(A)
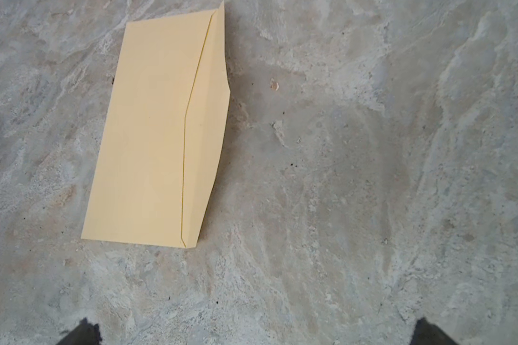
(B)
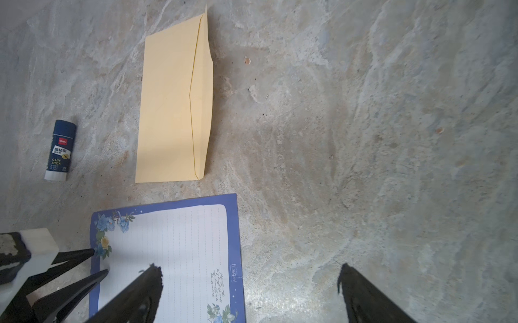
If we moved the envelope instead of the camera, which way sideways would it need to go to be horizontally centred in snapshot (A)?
right
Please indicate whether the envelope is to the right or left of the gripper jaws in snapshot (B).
left
